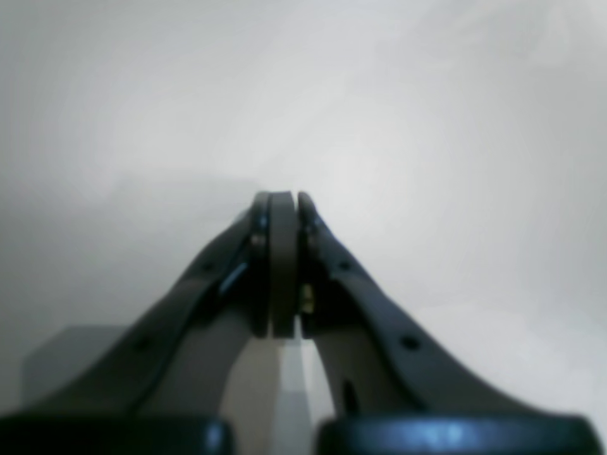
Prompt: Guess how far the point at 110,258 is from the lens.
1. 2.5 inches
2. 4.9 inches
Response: 2. 4.9 inches

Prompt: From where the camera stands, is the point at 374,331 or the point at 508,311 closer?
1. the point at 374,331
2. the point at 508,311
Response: 1. the point at 374,331

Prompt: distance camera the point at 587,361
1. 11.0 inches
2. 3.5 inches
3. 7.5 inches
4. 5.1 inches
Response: 4. 5.1 inches

